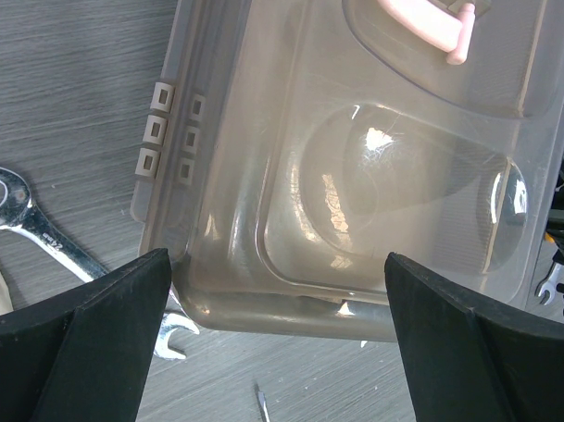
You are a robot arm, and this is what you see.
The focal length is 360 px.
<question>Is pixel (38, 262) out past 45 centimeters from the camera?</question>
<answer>nope</answer>
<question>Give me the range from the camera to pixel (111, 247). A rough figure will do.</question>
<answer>roughly 31 centimeters</answer>
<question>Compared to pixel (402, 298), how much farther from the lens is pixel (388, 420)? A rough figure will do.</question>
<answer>roughly 31 centimeters</answer>
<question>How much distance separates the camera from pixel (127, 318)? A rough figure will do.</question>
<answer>roughly 11 centimeters</answer>
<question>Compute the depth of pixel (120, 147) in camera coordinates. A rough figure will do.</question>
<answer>roughly 31 centimeters</answer>
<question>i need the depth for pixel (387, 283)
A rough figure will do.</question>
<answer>roughly 15 centimeters</answer>
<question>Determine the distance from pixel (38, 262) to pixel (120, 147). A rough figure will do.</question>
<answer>roughly 11 centimeters</answer>
